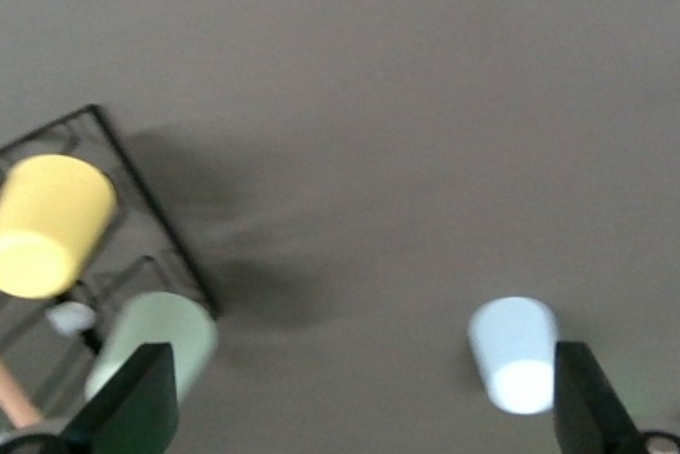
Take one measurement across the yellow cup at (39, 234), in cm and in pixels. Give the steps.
True size ≈ 11.1 cm
Edge pixels: (10, 295), (77, 159)
Apparent size = √((77 − 10)² + (295 − 159)²) = 152 px
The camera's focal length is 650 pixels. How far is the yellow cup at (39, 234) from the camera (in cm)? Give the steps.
Depth = focal length × true size ÷ apparent size = 650 × 11.1 ÷ 152 = 47.5 cm
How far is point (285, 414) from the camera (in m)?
0.66
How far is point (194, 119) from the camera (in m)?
0.55
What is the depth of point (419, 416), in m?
0.66
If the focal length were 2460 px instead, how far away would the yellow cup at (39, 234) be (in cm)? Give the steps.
Depth = focal length × true size ÷ apparent size = 2460 × 11.1 ÷ 152 = 179.6 cm
